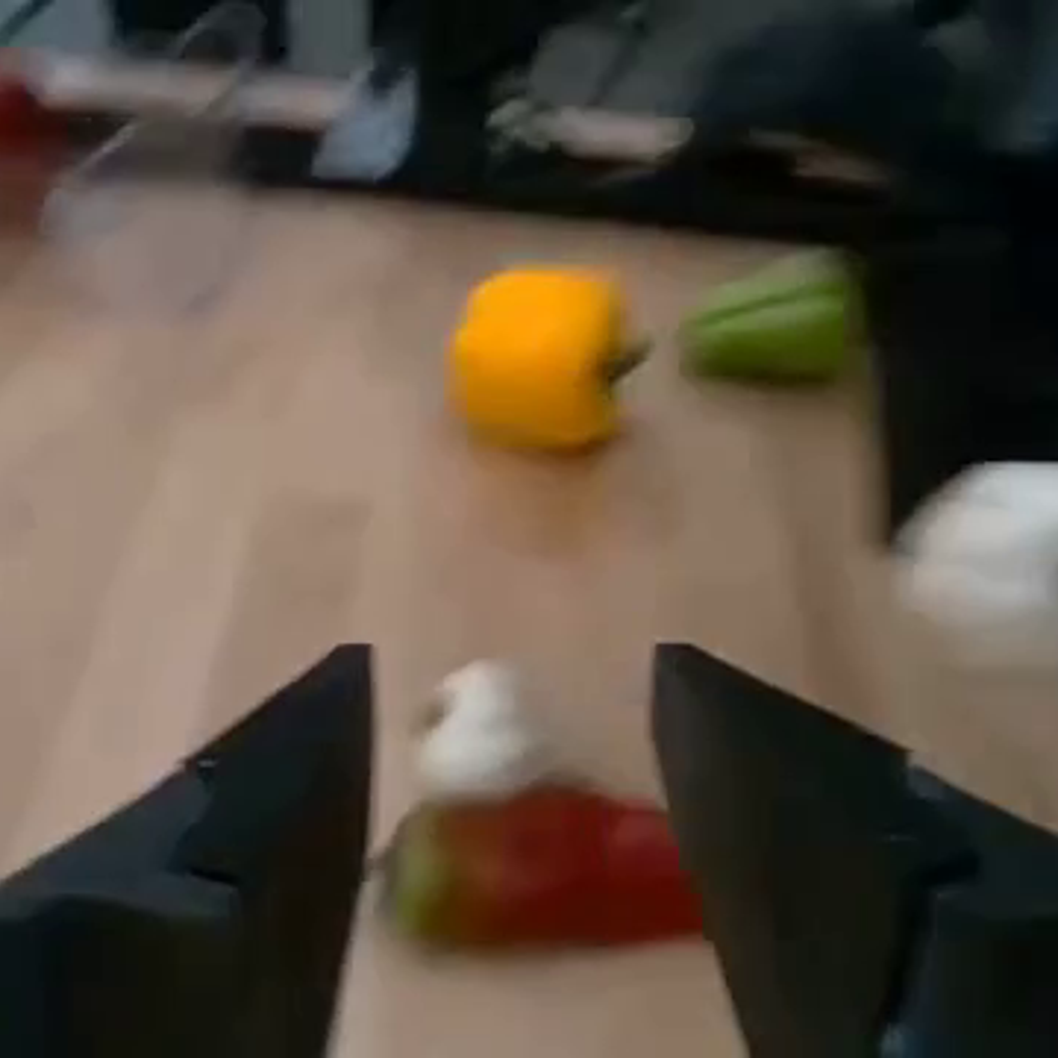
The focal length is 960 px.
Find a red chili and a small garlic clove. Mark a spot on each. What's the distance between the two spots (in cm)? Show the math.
Red chili: pixel (553, 865), depth ≈ 28.1 cm
Small garlic clove: pixel (483, 730), depth ≈ 30.2 cm
Offset in the image plane ≈ 4.1 cm
Depth offset = 30.2 - 28.1 = 2.1 cm
Straight-line distance = √(offset in the image plane² + depth offset²) = √(4.1² + 2.1²) = 4.6 cm
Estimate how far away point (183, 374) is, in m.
0.487
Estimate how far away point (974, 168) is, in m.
0.203
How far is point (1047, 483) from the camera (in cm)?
20.1
